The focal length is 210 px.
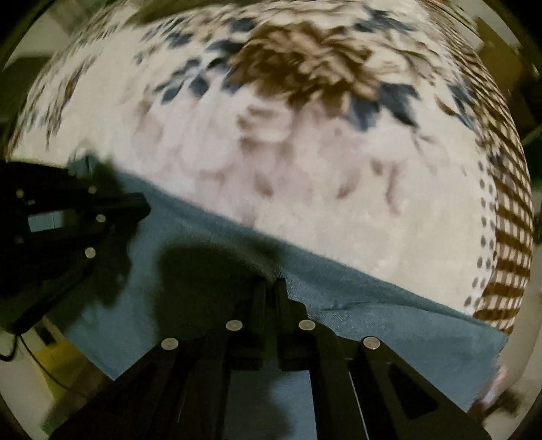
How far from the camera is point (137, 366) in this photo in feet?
0.163

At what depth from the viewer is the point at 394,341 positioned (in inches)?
4.61
